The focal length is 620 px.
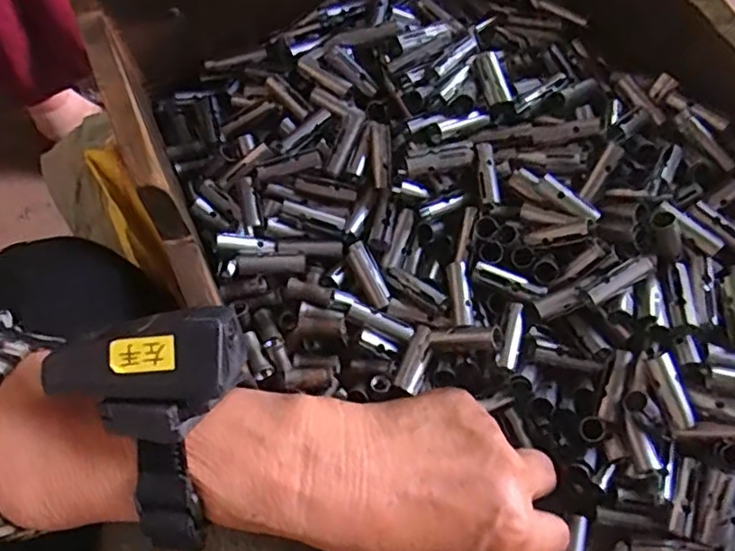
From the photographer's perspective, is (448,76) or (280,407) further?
(448,76)

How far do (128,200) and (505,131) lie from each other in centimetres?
25.2

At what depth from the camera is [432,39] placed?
1.242 feet

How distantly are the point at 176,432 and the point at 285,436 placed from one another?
4.6 cm

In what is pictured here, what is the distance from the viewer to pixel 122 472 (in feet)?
0.812

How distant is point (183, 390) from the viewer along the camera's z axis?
0.226m

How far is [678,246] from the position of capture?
0.320m

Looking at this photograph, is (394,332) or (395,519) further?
(394,332)

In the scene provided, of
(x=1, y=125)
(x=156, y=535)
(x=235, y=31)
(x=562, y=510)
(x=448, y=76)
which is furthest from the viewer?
(x=1, y=125)

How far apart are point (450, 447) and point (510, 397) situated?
0.076m

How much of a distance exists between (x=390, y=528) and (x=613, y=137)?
237 millimetres

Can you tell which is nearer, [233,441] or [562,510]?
[233,441]

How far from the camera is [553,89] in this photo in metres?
0.363

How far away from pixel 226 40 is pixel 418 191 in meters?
0.173

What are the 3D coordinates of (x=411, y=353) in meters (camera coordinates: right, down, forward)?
(0.023, 0.041, 0.328)

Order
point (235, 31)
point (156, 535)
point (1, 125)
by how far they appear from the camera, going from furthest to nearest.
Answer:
point (1, 125), point (235, 31), point (156, 535)

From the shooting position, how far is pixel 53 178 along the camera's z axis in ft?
1.561

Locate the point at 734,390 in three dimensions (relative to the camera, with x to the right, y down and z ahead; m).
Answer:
(0.176, 0.055, 0.297)

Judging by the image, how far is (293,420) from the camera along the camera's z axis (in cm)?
26.0

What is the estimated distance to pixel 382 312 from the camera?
33.8 cm

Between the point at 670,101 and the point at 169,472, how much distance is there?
1.090 ft

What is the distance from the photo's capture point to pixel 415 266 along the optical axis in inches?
14.24

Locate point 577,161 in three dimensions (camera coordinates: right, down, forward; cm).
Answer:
(11.7, -6.3, 34.6)
